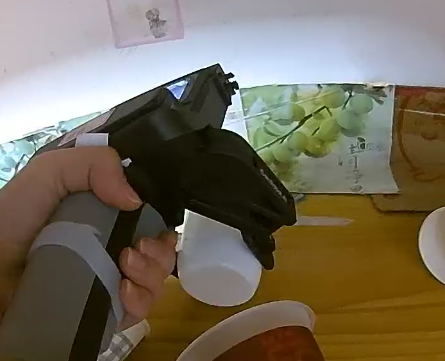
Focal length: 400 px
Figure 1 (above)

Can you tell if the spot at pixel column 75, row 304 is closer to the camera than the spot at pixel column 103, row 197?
yep
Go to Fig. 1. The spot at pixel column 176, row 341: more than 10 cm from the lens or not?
yep
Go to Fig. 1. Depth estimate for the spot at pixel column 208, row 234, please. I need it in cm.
approximately 28.2 cm
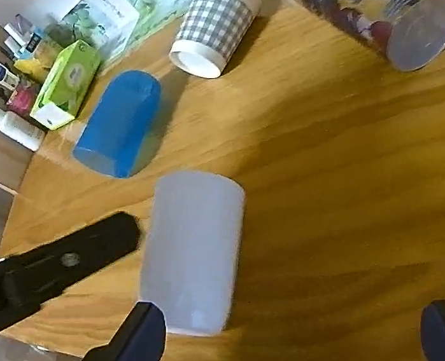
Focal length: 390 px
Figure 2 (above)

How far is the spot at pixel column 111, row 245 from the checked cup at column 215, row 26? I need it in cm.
approximately 23.5 cm
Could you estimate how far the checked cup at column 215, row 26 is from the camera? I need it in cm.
approximately 33.0 cm
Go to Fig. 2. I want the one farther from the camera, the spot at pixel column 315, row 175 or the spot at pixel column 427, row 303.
the spot at pixel column 315, row 175
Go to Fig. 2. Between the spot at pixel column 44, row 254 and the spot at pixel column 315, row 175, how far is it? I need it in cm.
approximately 16.4 cm
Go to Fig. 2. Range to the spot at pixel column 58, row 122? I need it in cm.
approximately 62.3 cm
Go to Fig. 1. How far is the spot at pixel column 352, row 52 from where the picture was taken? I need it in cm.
approximately 35.7 cm
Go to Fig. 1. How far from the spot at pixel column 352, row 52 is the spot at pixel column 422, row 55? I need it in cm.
approximately 7.1 cm
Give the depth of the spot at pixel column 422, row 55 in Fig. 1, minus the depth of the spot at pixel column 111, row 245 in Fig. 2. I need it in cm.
17.9 cm
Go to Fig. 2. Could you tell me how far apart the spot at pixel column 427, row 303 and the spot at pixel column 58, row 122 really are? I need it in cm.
approximately 61.7 cm
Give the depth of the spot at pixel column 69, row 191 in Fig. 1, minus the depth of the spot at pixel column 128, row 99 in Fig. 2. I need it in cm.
-21.8 cm
